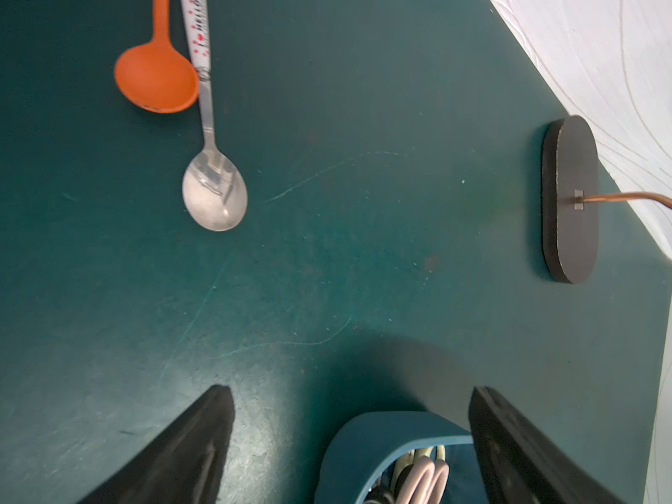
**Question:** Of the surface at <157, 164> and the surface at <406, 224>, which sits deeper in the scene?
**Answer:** In this photo, of the surface at <157, 164> and the surface at <406, 224>, the more distant one is the surface at <406, 224>.

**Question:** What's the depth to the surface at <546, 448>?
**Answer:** From the viewpoint of this photo, the surface at <546, 448> is 6.6 cm away.

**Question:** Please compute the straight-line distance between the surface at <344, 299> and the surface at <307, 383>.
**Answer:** Going straight from the surface at <344, 299> to the surface at <307, 383> covers 6.6 cm.

